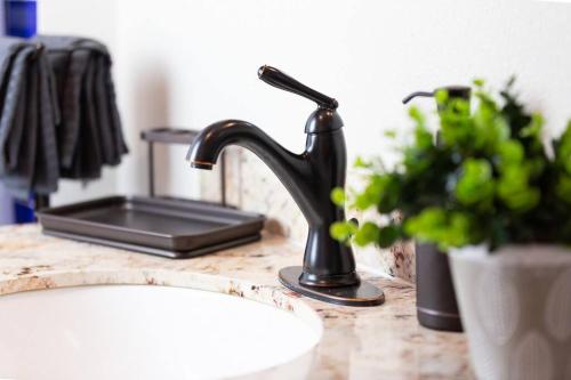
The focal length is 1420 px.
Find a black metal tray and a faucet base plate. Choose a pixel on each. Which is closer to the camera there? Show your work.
Black metal tray: at (154, 224), depth ~ 147.3 cm
Faucet base plate: at (331, 292), depth ~ 123.8 cm
Comparison: 123.8 < 147.3
Answer: faucet base plate
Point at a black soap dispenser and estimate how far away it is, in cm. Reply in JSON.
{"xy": [436, 264], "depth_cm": 114.4}
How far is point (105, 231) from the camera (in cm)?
140.4
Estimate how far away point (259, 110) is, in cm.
147.6
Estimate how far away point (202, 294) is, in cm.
130.5
